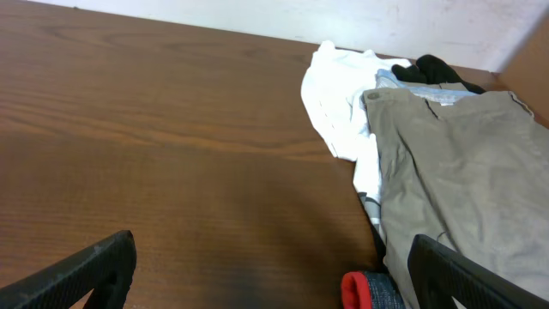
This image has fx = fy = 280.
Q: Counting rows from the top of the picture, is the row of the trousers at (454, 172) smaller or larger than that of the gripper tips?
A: smaller
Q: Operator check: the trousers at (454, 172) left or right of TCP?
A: right
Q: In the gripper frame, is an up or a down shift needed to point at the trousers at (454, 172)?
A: down
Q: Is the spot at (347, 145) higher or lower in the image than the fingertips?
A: higher
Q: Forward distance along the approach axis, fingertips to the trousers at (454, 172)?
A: 6.8 inches
